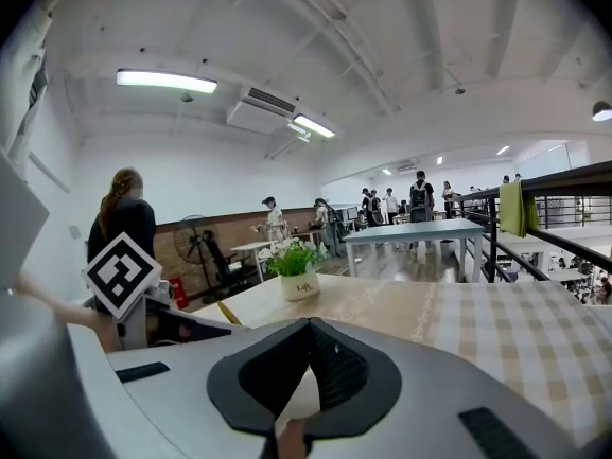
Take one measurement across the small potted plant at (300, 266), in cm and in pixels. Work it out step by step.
Real size ~ 17.8 cm
Opposite edges: (285, 240), (316, 292)
Apparent size = sqrt((316 - 285)**2 + (292 - 240)**2) = 61 px
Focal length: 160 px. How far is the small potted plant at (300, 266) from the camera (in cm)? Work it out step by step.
Distance = focal length * real size / apparent size = 160 * 17.8 / 61 = 46.7 cm
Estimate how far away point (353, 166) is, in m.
3.662
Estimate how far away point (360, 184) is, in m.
4.764
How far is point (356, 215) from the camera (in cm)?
521.0
